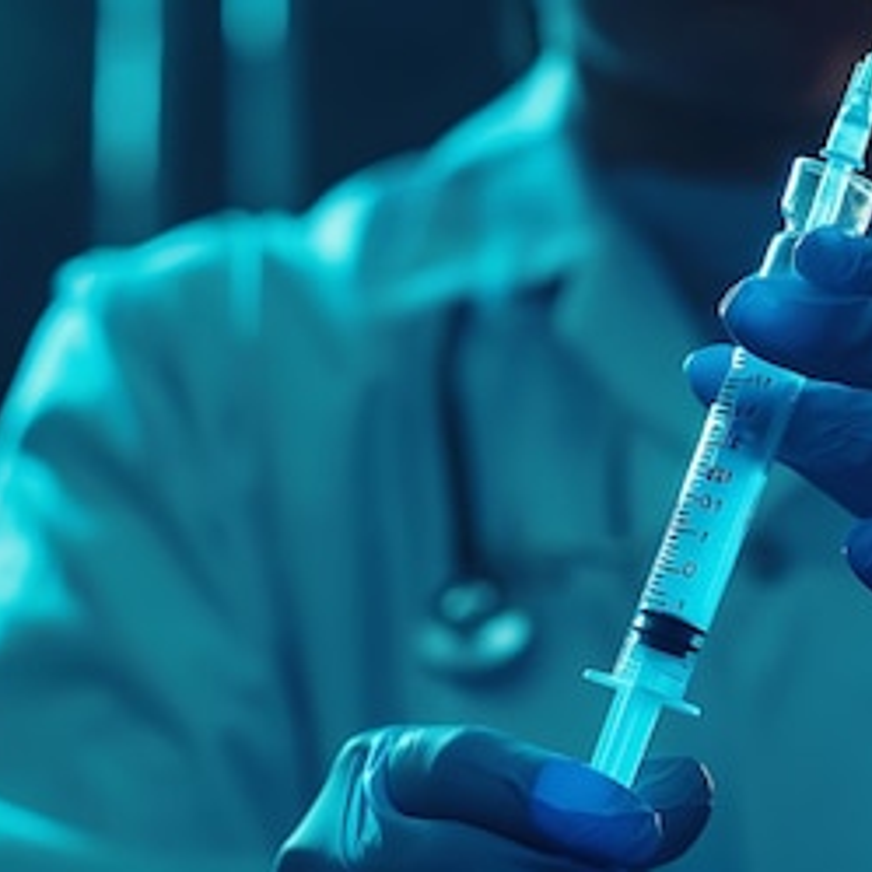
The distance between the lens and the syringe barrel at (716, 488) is 0.582 m.
